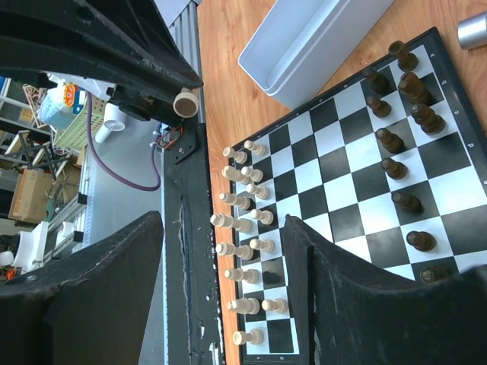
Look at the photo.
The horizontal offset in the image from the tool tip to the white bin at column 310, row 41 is 8.6 centimeters to the right.
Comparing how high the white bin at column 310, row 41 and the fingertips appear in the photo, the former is higher.
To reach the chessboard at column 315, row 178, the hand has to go right.
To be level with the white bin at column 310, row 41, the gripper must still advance 25.6 centimeters.
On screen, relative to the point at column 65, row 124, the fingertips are lower.
